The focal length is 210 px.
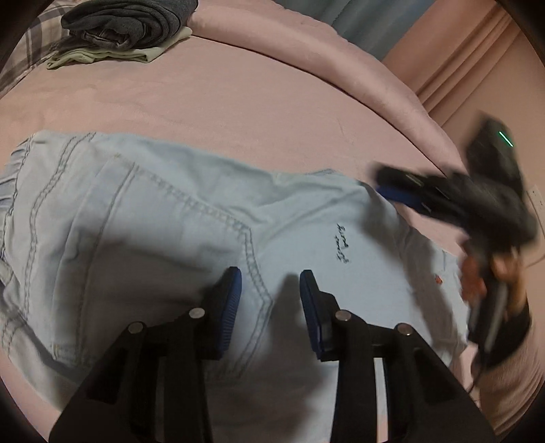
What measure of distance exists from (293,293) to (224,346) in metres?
0.064

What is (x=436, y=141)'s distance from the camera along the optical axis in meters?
0.471

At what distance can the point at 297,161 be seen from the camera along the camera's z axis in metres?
0.195

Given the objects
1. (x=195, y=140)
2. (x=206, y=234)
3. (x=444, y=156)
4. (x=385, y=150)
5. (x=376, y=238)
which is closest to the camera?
(x=206, y=234)

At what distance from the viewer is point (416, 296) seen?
181 mm

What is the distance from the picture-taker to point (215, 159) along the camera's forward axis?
0.147m

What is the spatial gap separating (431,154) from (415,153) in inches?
5.09

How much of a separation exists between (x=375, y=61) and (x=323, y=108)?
881 millimetres

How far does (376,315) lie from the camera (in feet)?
0.482

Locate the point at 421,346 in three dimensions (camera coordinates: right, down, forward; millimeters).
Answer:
(54, 46, 54)

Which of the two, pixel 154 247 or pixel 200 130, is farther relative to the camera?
pixel 200 130

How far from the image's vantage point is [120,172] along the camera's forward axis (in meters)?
0.112

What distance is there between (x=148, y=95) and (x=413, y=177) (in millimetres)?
273

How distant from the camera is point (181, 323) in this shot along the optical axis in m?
0.069

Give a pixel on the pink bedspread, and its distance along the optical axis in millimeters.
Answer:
(238,102), 206 millimeters

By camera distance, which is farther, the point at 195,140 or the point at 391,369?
the point at 195,140

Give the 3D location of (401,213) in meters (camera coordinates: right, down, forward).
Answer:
(0.170, -0.014, 0.246)

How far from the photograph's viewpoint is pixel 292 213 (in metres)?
0.155
